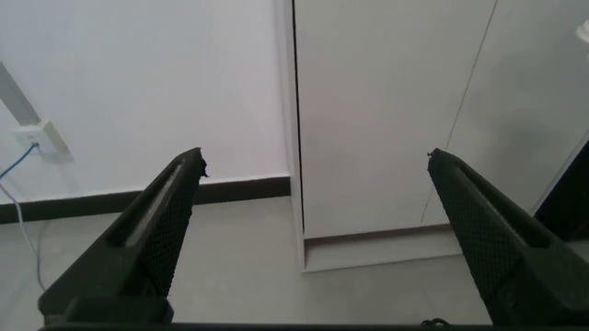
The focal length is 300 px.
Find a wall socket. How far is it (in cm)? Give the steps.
Location: (40, 133)
Opposite edges: (37, 124), (43, 152)
Apparent size = √((43 - 37)² + (152 - 124)²) = 29 px
Actual size ≈ 5.9 cm
Distance = focal length · actual size / apparent size = 300 · 5.9 / 29 = 61.0 cm
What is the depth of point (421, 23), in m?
0.339
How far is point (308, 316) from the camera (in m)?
0.580
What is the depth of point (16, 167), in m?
0.663
